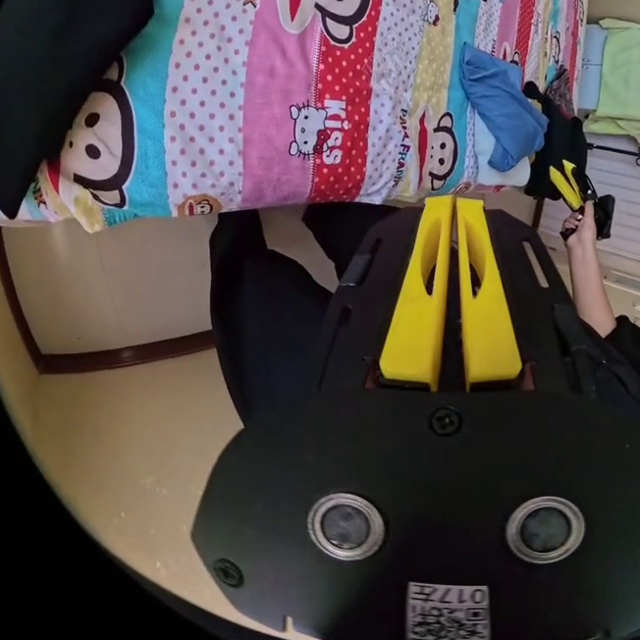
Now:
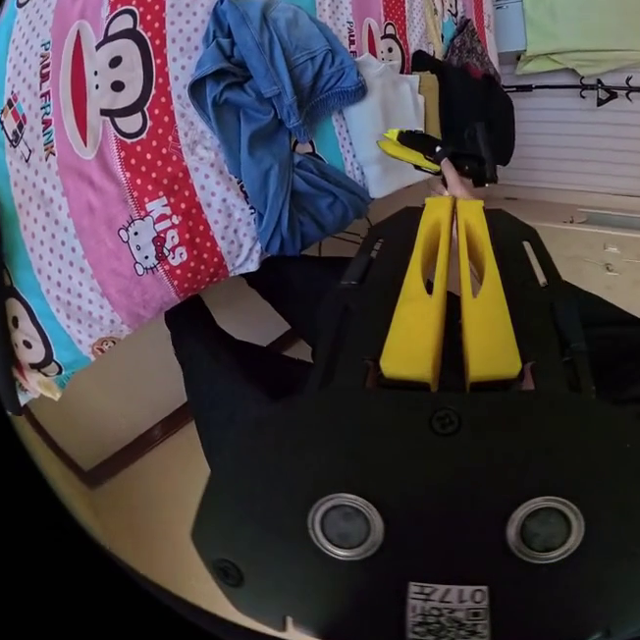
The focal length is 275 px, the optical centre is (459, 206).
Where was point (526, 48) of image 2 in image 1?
[596, 109]
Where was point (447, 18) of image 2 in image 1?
[551, 62]
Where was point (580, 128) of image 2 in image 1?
[629, 193]
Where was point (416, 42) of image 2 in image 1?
[529, 74]
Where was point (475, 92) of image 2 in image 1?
[566, 131]
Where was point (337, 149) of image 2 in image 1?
[464, 134]
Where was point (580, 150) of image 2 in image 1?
[625, 215]
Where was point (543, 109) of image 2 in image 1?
[599, 169]
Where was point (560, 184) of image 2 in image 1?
[598, 243]
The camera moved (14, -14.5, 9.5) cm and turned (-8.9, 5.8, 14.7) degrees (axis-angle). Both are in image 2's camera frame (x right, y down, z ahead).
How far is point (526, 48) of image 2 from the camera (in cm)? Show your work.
Match in image 1: (596, 109)
Lens distortion: too large to triangulate
Depth by eye ~ 178.3 cm
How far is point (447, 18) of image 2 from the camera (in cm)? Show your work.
Match in image 1: (551, 62)
Lens distortion: too large to triangulate
Depth by eye ~ 81.2 cm
